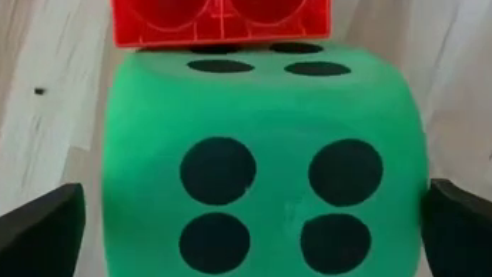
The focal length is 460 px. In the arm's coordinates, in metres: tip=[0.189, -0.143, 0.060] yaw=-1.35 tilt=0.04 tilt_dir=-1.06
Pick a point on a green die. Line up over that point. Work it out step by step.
Green die: pixel (261, 217)
Going straight down, the gripper lands at: (250, 200)
Error right in the image ≈ 0.001 m
Error up in the image ≈ 0.002 m
Image right, in the arm's axes = (cos(yaw), sin(yaw)) = (cos(-1.35), sin(-1.35)) = (0.219, -0.976)
Image up, in the arm's axes = (-sin(yaw), cos(yaw)) = (0.976, 0.219)
Move = error right · image right + error up · image up = 0.001 · (0.219, -0.976) + 0.002 · (0.976, 0.219) = (0.002, -0.001) m
New position = tip + move = (0.189, -0.143) + (0.002, -0.001) = (0.191, -0.144) m
Length of the move = √(0.002² + (-0.001)²) = 0.002 m
Lined up already (within 0.02 m)? 0.002 < 0.02, so yes
